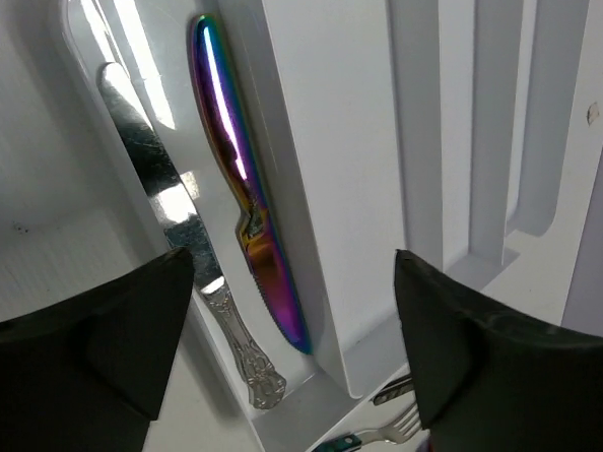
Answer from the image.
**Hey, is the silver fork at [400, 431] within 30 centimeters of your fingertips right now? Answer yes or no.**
No.

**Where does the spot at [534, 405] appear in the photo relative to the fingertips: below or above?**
In the photo, the spot at [534, 405] is below the fingertips.

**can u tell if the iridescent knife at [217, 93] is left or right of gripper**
Confirmed: left.

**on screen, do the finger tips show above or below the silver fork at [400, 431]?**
In the photo, the finger tips are above the silver fork at [400, 431].

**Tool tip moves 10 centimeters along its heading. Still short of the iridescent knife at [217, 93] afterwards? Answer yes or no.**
No.

